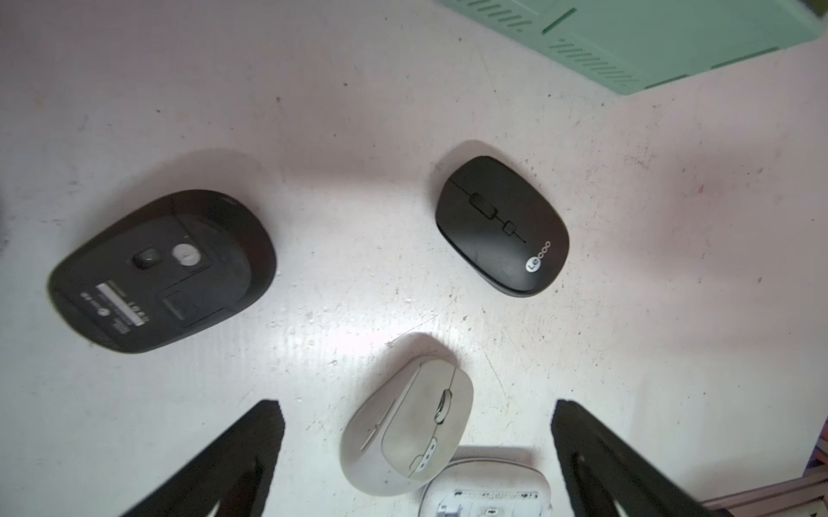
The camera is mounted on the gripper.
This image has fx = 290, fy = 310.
Which way the upside-down black mouse at pixel (161, 273) moves to reach the upside-down white mouse at pixel (489, 490), left or right in the image: right.
Relative to the upside-down white mouse at pixel (489, 490), the upside-down black mouse at pixel (161, 273) in camera depth is closer.
If the robot picked up the black Lecoo mouse at pixel (501, 226), it would carry it to the upside-down black mouse at pixel (161, 273) by moving it to the left in the frame.
Toward the grey mouse at pixel (407, 430), the black Lecoo mouse at pixel (501, 226) must move in the image in this vertical direction: down.
In image terms, the vertical direction the upside-down black mouse at pixel (161, 273) must move to reach the grey mouse at pixel (407, 430) is down.
